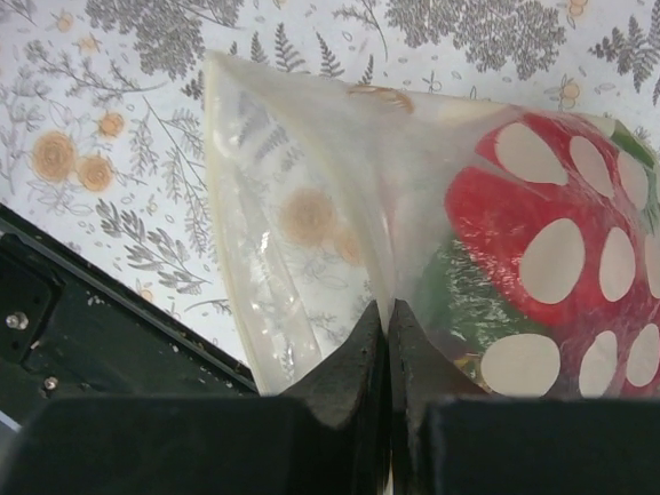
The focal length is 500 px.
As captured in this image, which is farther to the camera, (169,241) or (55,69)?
(55,69)

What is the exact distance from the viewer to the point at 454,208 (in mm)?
141

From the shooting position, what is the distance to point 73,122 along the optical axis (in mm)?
409

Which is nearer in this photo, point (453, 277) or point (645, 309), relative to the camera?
point (453, 277)

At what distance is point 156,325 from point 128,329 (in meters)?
0.023

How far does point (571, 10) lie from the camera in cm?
29.9

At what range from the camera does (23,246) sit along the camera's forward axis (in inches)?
16.55

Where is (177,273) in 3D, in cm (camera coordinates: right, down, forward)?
(-11.0, 1.9, 37.9)

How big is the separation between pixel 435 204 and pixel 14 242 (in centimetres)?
39.3

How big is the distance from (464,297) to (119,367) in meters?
0.325

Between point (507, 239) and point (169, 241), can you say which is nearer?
point (507, 239)

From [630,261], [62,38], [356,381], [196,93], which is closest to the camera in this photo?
[356,381]

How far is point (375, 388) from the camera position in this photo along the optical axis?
0.271 ft

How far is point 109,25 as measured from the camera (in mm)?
402

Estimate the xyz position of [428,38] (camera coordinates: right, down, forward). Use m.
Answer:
(0.067, -0.140, 0.326)

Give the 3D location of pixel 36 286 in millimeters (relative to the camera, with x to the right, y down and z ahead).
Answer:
(-222, 30, 406)

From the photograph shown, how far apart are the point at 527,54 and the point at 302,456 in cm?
33.2

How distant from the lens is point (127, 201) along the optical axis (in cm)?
39.3

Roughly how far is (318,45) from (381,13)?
4.9 centimetres

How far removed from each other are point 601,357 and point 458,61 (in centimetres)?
22.5

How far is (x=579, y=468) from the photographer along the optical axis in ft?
0.095

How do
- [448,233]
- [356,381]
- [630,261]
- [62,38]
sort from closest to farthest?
[356,381] → [448,233] → [630,261] → [62,38]

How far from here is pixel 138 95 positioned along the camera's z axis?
1.288ft
